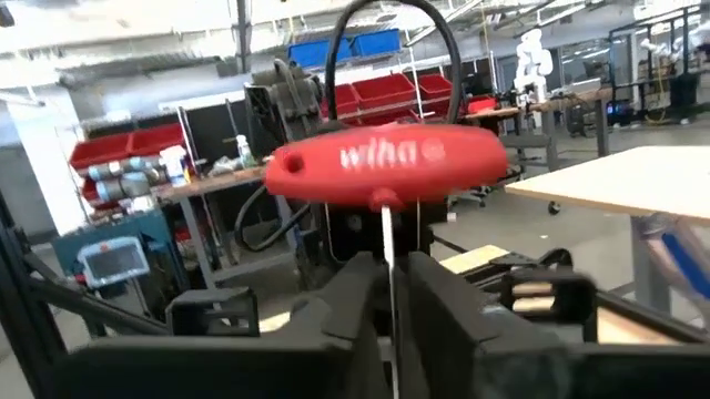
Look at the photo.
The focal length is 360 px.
**Please, the length of the red handle?**
Roughly 80 millimeters at its longest.

**I need the width of the red handle.**
Around 25 millimeters across.

